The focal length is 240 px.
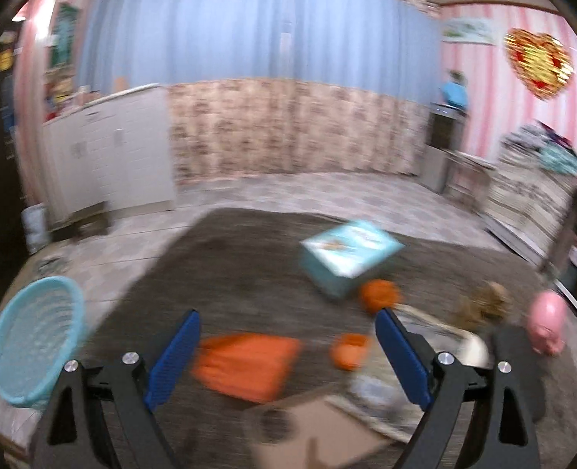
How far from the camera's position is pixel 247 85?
71.08 inches

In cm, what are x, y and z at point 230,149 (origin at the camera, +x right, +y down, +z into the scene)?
(-54.7, -80.8, 210.0)

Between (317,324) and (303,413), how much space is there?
0.347 ft

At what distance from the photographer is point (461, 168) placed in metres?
2.08

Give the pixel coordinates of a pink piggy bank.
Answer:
[547,325]

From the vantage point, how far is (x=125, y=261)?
1083 millimetres

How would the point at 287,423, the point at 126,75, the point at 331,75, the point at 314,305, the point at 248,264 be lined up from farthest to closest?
the point at 331,75 > the point at 126,75 > the point at 248,264 > the point at 314,305 > the point at 287,423

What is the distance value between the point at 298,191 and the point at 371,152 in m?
1.15

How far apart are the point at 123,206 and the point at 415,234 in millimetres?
2124

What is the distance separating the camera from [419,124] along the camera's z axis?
231.8 centimetres

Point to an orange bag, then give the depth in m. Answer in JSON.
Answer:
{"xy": [248, 360], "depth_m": 0.192}

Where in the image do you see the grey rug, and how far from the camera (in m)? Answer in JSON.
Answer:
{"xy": [248, 267], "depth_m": 0.321}

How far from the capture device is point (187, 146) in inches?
77.27

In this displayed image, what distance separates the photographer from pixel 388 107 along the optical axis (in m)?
2.19

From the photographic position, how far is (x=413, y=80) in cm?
202.9

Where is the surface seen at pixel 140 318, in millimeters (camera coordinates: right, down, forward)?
(-178, 99, 231)

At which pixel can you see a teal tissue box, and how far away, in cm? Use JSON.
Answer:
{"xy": [348, 256], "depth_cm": 28.2}

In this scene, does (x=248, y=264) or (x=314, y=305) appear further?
(x=248, y=264)

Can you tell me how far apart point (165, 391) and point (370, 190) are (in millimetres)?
2264

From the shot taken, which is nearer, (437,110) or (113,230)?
(113,230)

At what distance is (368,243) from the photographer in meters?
0.30
